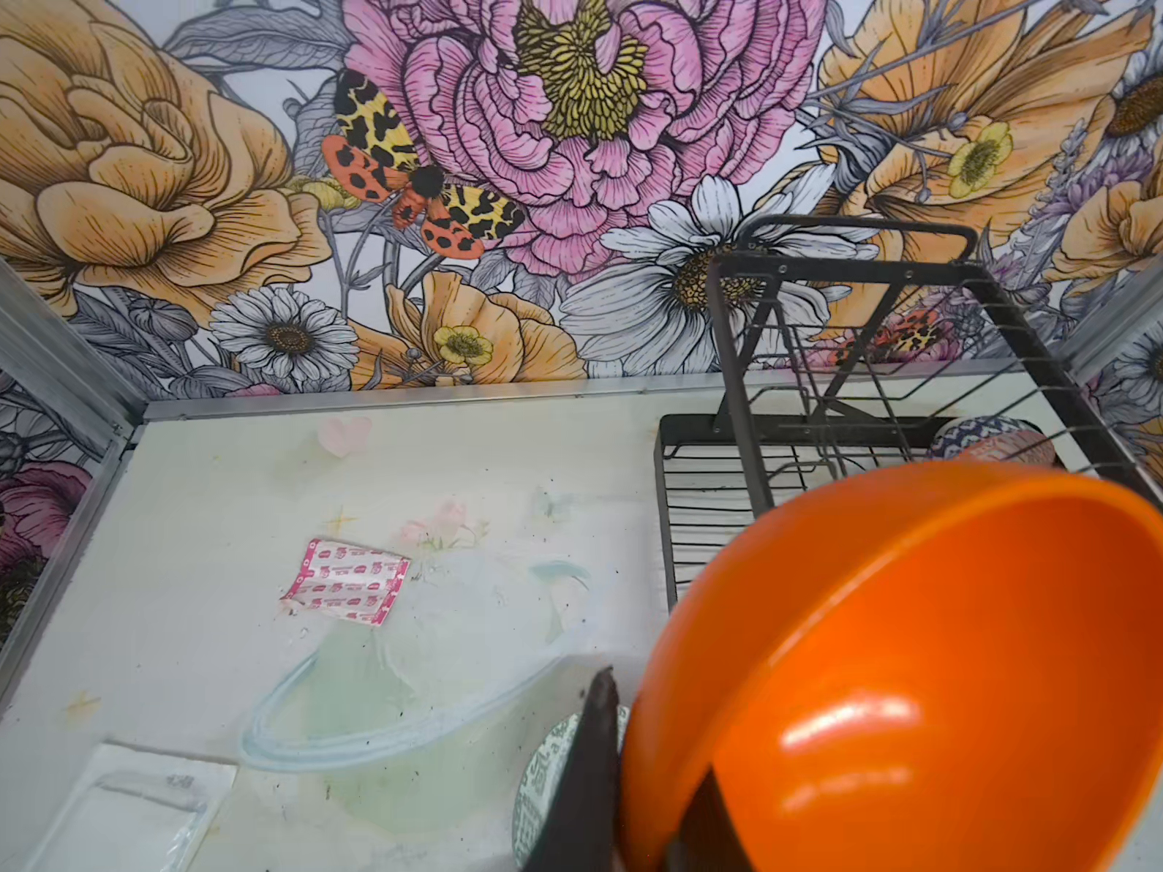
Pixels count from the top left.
Q: Measure the pink-and-white printed packet for me, longest side.
A: 0.088 meters
Q: In three-dimensional space, how far apart are the pink-and-white printed packet near (x=349, y=580) and the orange bowl near (x=920, y=671)?
A: 0.448 meters
Q: Distance from camera: which is greater, the orange bowl or the pink-and-white printed packet?
A: The pink-and-white printed packet
